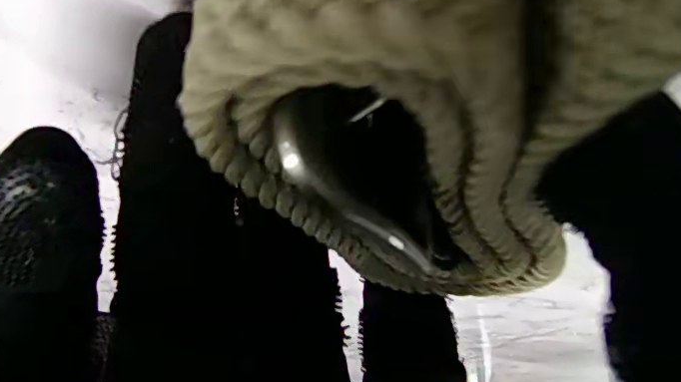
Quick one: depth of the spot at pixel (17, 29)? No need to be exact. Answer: 10 centimetres
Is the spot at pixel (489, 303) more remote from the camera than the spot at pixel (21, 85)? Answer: Yes
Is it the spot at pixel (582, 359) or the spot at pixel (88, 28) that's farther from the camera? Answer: The spot at pixel (582, 359)
